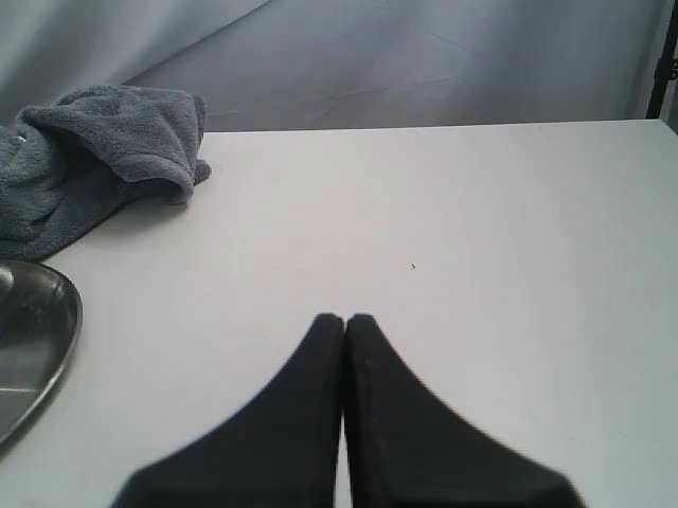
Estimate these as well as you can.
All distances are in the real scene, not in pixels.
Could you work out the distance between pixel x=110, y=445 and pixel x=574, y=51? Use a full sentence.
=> The real-world distance between pixel x=110, y=445 and pixel x=574, y=51 is approximately 107.8 cm.
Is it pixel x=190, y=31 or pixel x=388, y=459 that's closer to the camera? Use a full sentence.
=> In the comparison between pixel x=190, y=31 and pixel x=388, y=459, the closer to the camera is pixel x=388, y=459.
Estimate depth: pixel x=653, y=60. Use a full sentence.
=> Relative to the camera, pixel x=653, y=60 sits at a depth of 103.4 cm.
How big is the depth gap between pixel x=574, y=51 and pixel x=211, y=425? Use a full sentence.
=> Along the optical axis, pixel x=574, y=51 is offset behind pixel x=211, y=425 by 74.0 cm.
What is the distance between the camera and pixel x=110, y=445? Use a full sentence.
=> Measured from the camera, pixel x=110, y=445 is 30.8 cm away.
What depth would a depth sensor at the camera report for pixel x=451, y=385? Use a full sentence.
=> The distance between the lens and pixel x=451, y=385 is 32.9 cm.
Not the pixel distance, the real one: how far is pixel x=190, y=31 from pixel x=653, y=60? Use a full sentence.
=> Taking depth into account, pixel x=190, y=31 and pixel x=653, y=60 are 93.2 cm apart.
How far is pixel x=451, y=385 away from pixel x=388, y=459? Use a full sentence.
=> From pixel x=451, y=385 to pixel x=388, y=459 it is 28.6 cm.
